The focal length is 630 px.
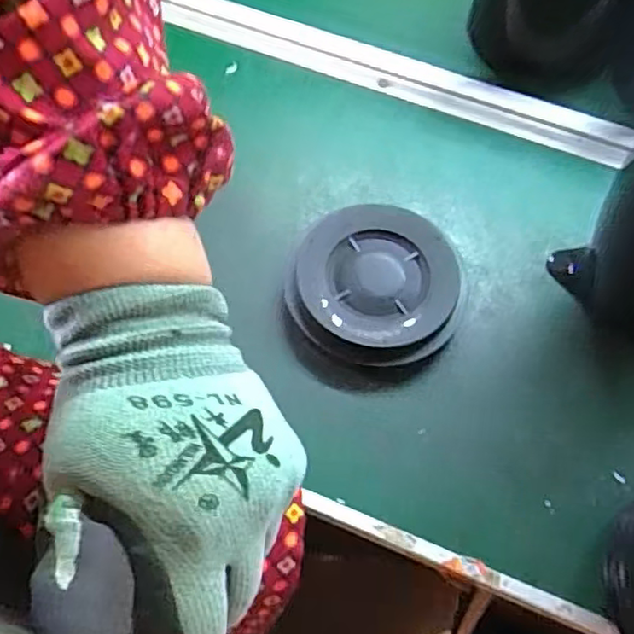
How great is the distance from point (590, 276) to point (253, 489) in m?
0.340

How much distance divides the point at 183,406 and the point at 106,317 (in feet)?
0.140

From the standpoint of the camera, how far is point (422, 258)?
0.436 metres

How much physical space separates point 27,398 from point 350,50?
1.315ft

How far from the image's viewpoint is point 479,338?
43.8cm

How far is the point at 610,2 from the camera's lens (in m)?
0.516

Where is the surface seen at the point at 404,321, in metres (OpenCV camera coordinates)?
(0.057, 0.003, 0.418)

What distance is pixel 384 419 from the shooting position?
1.344ft

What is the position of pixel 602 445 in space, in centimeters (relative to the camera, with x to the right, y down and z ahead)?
(18.4, 8.3, 40.8)

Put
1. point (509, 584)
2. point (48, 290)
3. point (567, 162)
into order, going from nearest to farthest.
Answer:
point (48, 290) < point (509, 584) < point (567, 162)

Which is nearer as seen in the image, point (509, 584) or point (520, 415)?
point (509, 584)

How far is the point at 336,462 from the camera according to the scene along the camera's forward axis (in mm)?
397

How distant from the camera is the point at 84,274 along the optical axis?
0.715 feet

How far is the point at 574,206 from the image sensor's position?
475mm

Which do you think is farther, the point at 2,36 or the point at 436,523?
the point at 436,523

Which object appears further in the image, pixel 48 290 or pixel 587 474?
pixel 587 474

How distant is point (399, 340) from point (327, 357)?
0.162 ft

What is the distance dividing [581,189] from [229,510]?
1.323ft

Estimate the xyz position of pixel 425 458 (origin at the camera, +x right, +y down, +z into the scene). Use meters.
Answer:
(0.068, 0.089, 0.401)

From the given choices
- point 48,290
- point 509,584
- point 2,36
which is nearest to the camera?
point 2,36

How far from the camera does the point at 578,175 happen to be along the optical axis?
49.3 cm

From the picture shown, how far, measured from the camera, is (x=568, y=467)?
15.81 inches

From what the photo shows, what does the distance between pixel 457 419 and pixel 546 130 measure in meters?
0.262
